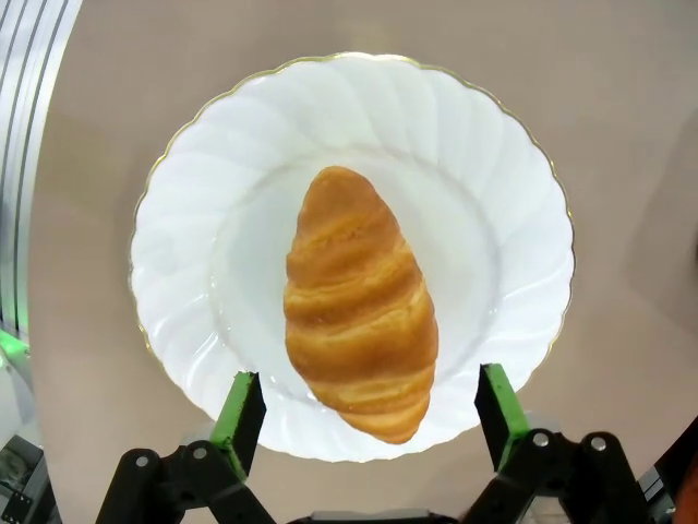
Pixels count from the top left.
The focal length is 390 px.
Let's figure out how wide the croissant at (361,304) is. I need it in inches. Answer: 2.5 inches.
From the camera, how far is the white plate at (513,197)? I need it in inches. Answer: 6.5 inches.
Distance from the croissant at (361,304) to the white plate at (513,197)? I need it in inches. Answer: 3.3 inches.
